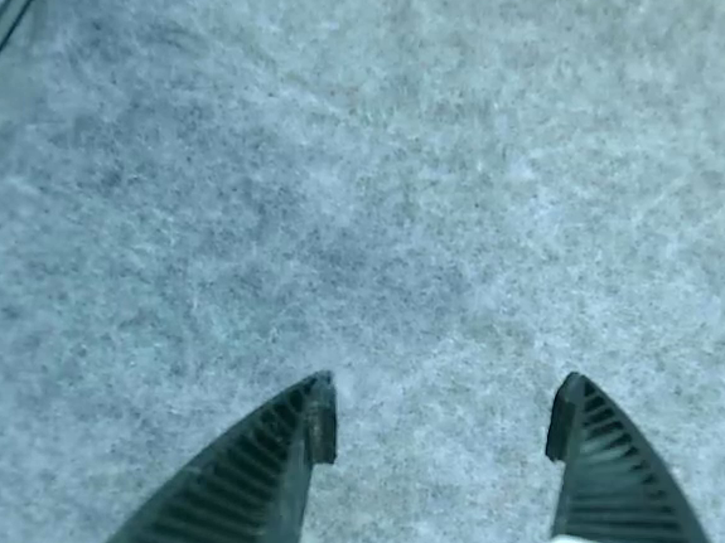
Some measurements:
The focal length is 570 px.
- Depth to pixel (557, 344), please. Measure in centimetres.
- About 15.1 centimetres.
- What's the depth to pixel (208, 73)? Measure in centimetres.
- About 15.2 centimetres.
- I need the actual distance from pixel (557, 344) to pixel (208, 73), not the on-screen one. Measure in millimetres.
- About 117 millimetres.
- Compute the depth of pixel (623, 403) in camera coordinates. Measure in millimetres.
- About 152 millimetres.
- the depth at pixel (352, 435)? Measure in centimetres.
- About 14.8 centimetres.
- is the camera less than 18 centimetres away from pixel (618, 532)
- Yes.
